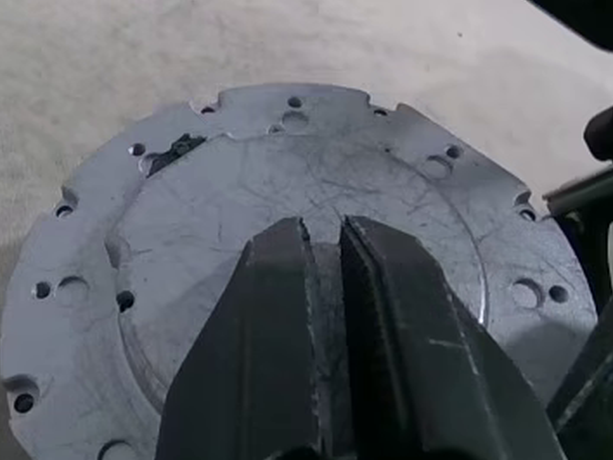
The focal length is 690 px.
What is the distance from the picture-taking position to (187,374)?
0.224 feet

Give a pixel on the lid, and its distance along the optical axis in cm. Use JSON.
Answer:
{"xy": [298, 180], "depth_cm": 12.2}

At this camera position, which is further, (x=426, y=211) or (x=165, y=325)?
(x=426, y=211)

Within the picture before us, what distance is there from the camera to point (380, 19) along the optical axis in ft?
0.945

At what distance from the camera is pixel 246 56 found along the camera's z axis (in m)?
0.234

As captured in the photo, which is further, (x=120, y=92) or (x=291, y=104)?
(x=120, y=92)

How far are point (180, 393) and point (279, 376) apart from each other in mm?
11

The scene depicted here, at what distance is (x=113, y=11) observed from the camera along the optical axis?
0.721 feet

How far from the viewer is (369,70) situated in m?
0.257

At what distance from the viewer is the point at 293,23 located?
0.853ft

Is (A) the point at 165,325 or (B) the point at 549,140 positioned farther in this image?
(B) the point at 549,140

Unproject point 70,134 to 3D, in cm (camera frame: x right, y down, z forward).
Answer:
(-6.2, -2.5, 17.4)

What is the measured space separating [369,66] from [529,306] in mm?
162

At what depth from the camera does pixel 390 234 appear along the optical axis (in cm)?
9.4

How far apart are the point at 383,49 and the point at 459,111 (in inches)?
1.58

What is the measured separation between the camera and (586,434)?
0.261 feet

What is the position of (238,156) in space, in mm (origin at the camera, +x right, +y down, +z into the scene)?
(-13, -14, 123)

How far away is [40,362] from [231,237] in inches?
1.37
